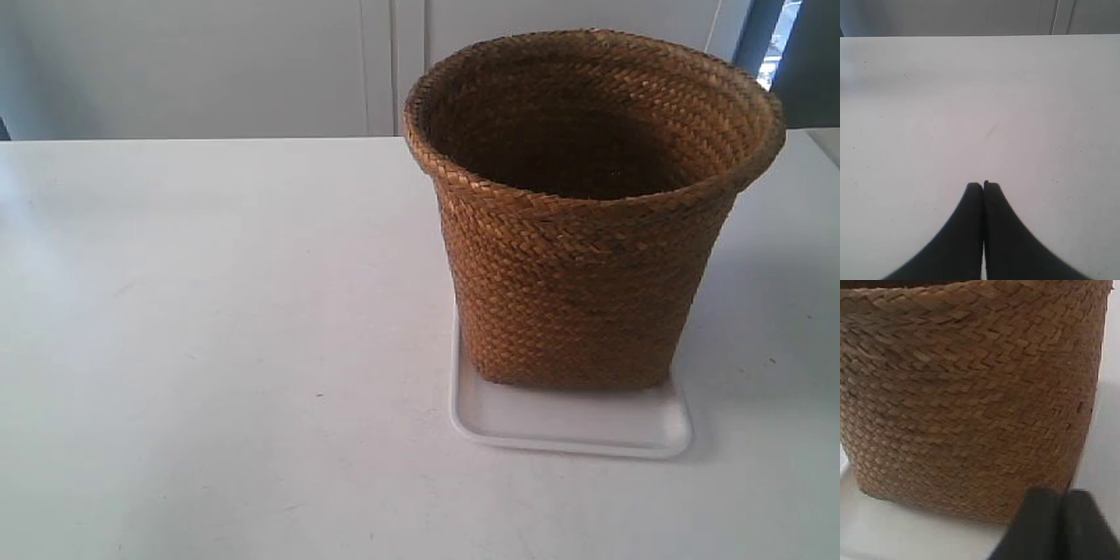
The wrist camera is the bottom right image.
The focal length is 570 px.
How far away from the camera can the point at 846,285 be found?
478 millimetres

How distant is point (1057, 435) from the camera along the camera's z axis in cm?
39.6

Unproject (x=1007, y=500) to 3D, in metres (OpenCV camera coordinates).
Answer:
(0.021, 0.059, 0.424)

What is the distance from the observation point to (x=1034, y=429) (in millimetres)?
376

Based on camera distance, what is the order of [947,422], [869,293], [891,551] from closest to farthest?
[869,293], [947,422], [891,551]

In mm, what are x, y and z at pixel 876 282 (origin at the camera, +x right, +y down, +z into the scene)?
(-89, -119, 504)

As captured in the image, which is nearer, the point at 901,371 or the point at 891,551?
the point at 901,371

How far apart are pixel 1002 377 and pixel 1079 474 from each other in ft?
0.639

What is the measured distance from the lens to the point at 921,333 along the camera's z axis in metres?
0.301

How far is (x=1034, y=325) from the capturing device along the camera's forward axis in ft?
1.025

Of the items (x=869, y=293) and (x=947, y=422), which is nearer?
(x=869, y=293)

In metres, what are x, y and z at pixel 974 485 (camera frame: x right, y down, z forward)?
(-0.004, 0.046, 0.411)

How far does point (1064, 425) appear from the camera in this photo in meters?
0.396

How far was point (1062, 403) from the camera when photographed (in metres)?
0.378

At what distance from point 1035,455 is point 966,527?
4.29 inches

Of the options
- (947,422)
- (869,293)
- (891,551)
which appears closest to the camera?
(869,293)

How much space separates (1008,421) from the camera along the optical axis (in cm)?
36.4

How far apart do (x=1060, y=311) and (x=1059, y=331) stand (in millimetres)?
14

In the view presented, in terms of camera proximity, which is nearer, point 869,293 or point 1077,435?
point 869,293

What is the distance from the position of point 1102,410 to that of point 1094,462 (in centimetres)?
7.0

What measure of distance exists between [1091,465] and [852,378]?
24.2 cm

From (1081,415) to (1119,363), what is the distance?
0.216 m

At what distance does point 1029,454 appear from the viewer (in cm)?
39.2
